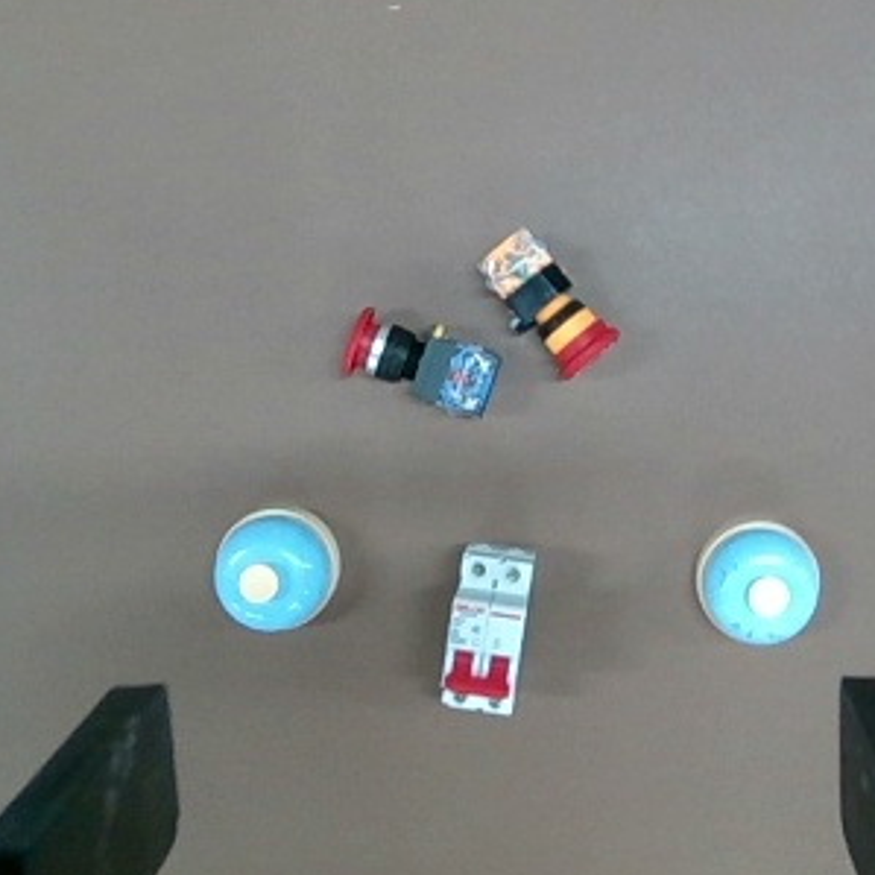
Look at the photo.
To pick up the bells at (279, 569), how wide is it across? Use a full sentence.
The bells at (279, 569) measures 6.2cm across.
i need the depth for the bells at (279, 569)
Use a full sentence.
The bells at (279, 569) appears at a camera distance of 56.4cm.
